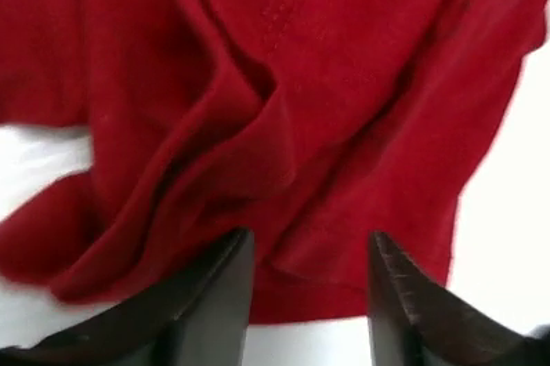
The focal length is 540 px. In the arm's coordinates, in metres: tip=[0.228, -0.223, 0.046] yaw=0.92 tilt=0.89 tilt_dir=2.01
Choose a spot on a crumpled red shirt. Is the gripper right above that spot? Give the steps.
Crumpled red shirt: pixel (310, 53)
Going straight down, the gripper lands at: (279, 230)
Offset right in the image: about 0.001 m
Offset up in the image: about 0.051 m
Image right, in the arm's axes = (cos(yaw), sin(yaw)) = (cos(0.92), sin(0.92)) = (0.606, 0.796)
Image up, in the arm's axes = (-sin(yaw), cos(yaw)) = (-0.796, 0.606)
Move = offset right * image right + offset up * image up = 0.001 * (0.606, 0.796) + 0.051 * (-0.796, 0.606) = (-0.040, 0.032) m
Target = tip + move = (0.228, -0.223) + (-0.040, 0.032) = (0.188, -0.191) m
Length of the move = sqrt((-0.040)^2 + 0.032^2) = 0.051 m
Lined up (within 0.02 m)? 0.051 >= 0.02, so no
